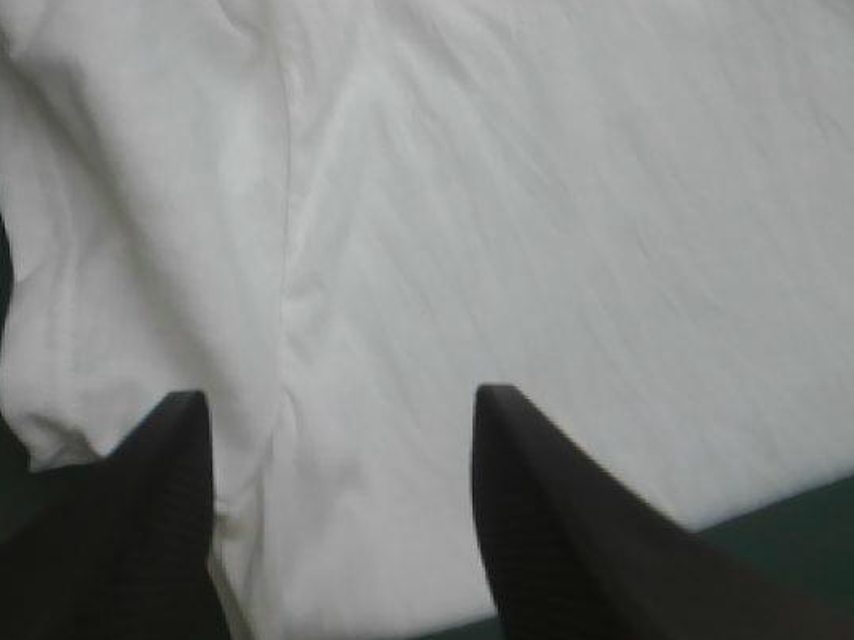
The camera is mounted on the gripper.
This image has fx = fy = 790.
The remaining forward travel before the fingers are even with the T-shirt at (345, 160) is fifteen centimetres.
